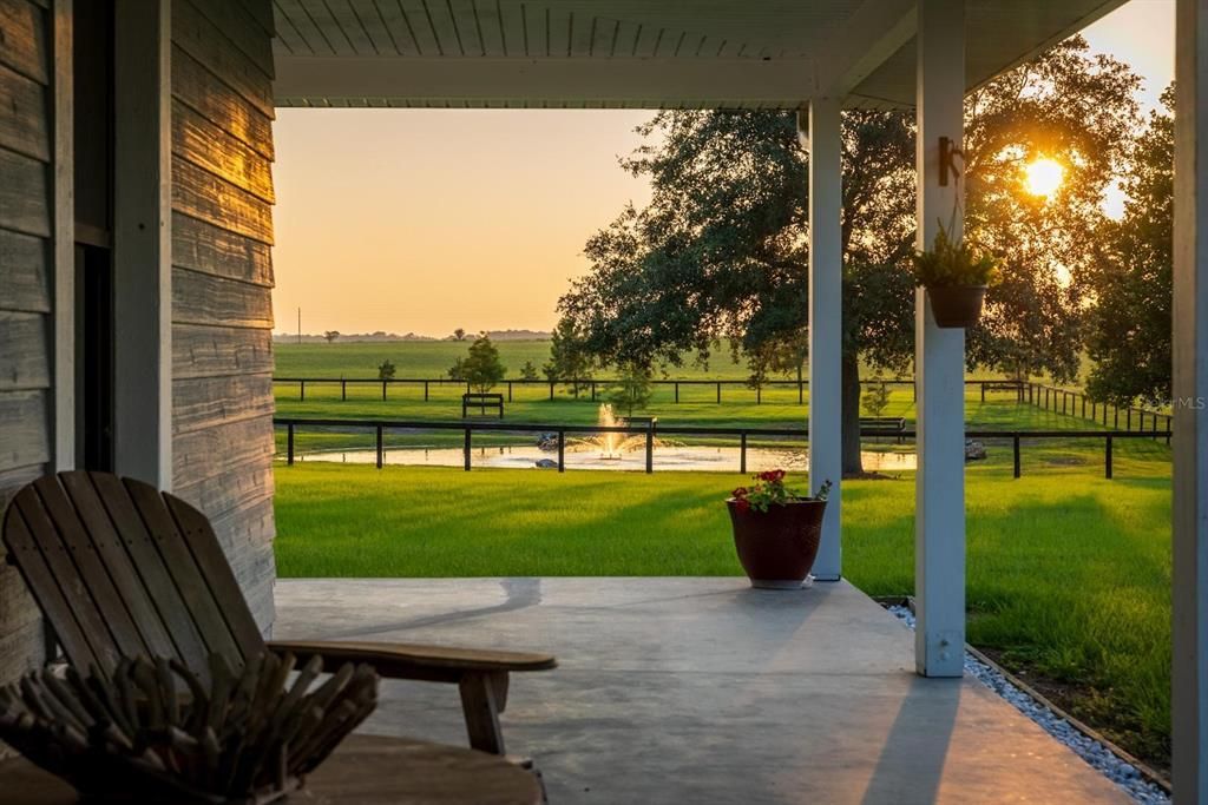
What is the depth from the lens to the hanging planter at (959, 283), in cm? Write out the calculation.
Edge pixels: (941, 225), (941, 328)
Real size across the view ≈ 33.9 cm
Size in the image = 328 - 225 = 103 px
Focal length ≈ 1410 px
Depth = focal length × real size / size in the image = 1410 × 33.9 / 103 = 464.1 cm
